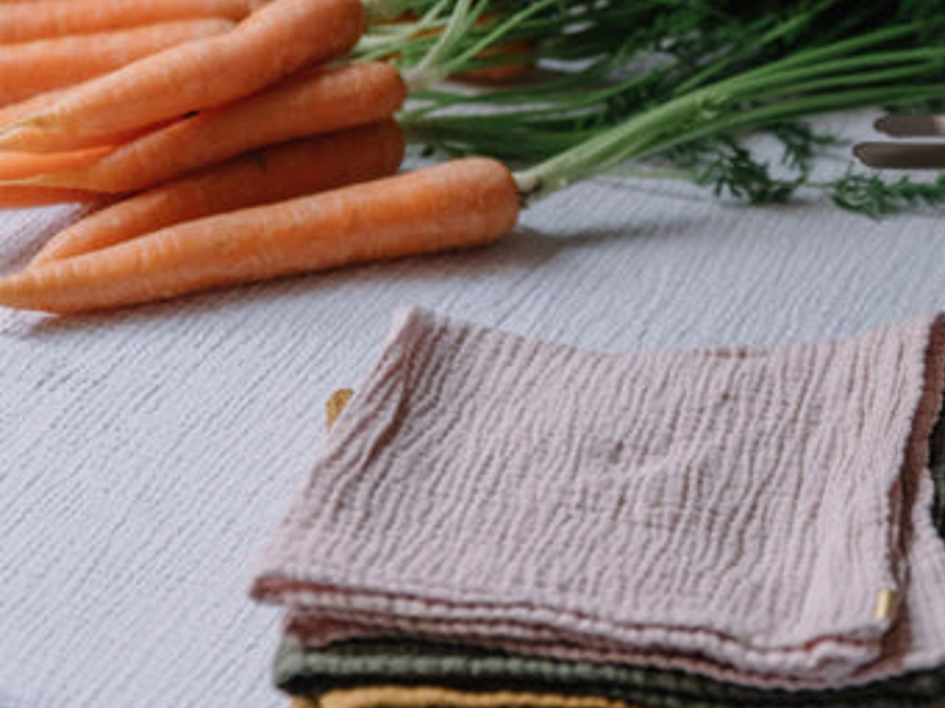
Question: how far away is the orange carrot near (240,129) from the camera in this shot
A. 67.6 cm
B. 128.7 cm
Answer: B

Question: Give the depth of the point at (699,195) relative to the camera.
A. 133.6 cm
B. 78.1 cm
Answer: A

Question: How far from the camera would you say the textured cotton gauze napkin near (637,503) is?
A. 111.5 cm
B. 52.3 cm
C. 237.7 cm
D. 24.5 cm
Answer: A

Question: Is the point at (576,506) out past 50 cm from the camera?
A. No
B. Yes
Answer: B

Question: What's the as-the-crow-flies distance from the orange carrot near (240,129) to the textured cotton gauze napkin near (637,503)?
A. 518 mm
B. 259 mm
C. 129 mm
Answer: B

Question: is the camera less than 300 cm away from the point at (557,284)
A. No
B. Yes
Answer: B

